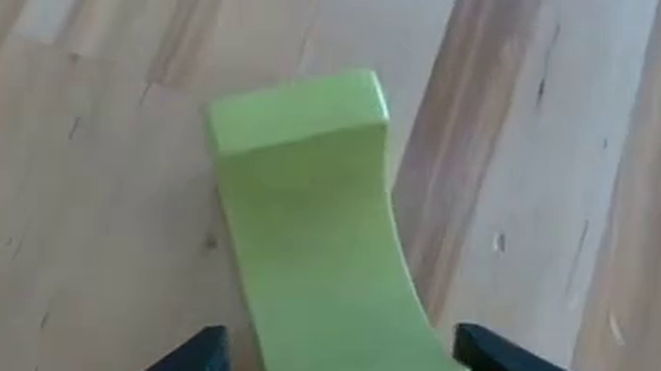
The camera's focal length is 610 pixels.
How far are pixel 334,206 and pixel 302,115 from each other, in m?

0.019 m.

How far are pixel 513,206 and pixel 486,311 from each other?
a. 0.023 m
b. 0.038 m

a. 0.023 m

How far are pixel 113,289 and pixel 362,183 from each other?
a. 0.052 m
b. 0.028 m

a. 0.052 m

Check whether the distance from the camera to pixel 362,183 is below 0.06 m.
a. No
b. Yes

a. No

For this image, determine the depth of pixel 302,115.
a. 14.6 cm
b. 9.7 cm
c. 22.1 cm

b. 9.7 cm

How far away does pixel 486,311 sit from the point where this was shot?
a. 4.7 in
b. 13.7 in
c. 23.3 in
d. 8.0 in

a. 4.7 in

